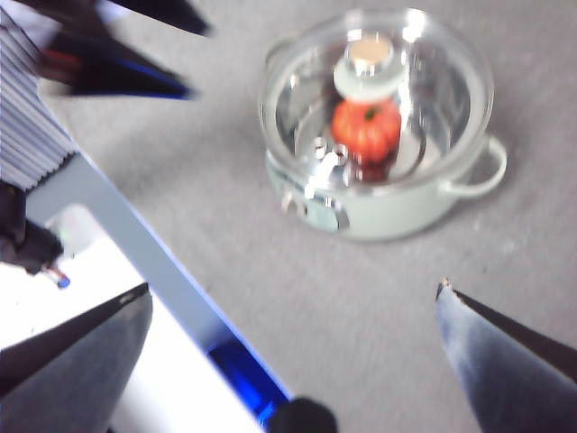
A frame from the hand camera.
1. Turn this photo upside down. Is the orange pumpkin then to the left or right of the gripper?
left
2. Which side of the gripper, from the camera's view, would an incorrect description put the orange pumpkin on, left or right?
left
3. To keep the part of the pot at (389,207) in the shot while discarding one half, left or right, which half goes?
left
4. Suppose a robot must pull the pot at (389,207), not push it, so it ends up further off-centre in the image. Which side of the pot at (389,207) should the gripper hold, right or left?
right
